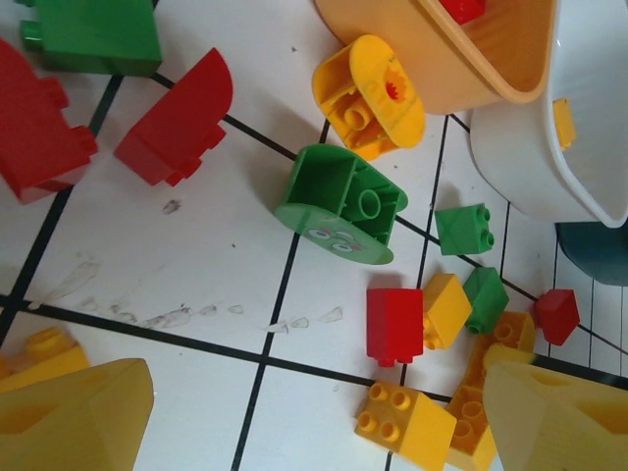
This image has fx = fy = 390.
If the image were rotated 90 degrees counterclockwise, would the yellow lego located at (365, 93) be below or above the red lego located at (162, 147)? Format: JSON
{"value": "above"}
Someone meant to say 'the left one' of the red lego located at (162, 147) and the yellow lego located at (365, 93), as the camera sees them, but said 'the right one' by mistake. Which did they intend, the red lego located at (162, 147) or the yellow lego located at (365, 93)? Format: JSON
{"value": "the red lego"}
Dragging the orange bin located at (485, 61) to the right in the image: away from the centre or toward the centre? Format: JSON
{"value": "away from the centre"}
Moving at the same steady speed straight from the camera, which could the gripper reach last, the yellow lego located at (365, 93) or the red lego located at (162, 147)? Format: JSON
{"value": "the yellow lego"}
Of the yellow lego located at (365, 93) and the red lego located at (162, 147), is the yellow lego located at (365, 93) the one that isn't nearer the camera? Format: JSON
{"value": "yes"}
